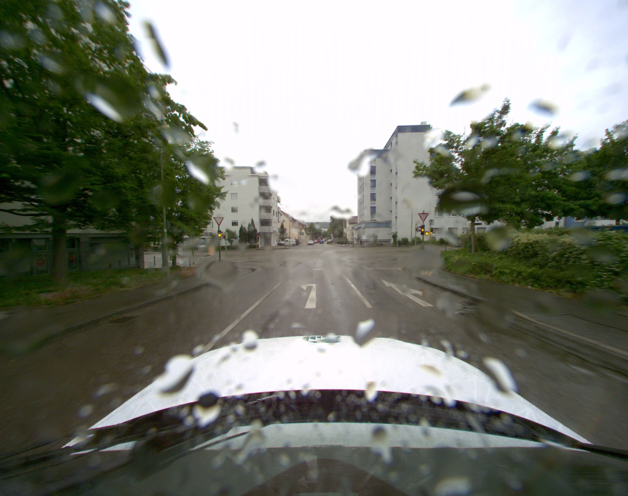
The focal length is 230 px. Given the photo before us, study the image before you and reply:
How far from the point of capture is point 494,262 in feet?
28.5

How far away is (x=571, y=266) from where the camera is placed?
21.1ft

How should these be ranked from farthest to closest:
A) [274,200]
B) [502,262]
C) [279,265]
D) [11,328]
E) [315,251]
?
1. [274,200]
2. [315,251]
3. [279,265]
4. [502,262]
5. [11,328]

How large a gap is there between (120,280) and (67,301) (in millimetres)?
2378

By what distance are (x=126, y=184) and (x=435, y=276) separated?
12173 mm

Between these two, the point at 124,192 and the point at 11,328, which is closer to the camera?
the point at 11,328

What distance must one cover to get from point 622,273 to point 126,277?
49.2 ft

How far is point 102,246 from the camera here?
13958mm

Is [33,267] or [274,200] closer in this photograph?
[33,267]

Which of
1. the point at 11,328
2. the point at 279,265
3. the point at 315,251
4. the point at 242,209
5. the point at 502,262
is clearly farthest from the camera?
the point at 242,209

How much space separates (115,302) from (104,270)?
8384 mm

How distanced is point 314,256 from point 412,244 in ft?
71.4

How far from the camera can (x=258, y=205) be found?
4814 centimetres

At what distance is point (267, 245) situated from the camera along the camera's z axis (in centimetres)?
5290

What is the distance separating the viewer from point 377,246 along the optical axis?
42.7 m

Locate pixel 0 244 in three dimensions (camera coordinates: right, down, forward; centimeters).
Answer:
(-1304, -8, 964)

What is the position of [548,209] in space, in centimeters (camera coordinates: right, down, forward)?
(1688, -272, 1726)

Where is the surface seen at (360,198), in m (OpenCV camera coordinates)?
(10.30, -11.55, 57.42)

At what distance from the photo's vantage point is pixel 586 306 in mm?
5131

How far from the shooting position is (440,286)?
27.2 feet

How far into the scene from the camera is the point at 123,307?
19.4 ft

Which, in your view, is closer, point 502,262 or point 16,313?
point 16,313

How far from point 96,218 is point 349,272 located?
10648mm
